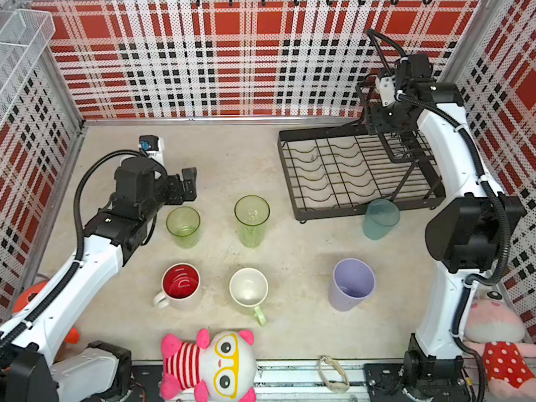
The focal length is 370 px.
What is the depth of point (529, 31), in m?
0.842
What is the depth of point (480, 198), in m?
0.529
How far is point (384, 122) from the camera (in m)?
0.819
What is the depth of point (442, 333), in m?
0.620
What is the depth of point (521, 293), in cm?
87.2
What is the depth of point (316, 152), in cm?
112.7
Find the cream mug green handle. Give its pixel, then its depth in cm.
(249, 288), 87.1 cm
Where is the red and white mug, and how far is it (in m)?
(180, 281), 0.866 m
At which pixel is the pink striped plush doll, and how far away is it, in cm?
(222, 366), 70.0 cm
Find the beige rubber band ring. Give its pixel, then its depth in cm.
(343, 387), 73.0 cm
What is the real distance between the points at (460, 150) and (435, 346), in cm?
34.0
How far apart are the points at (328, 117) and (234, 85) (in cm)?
35.7
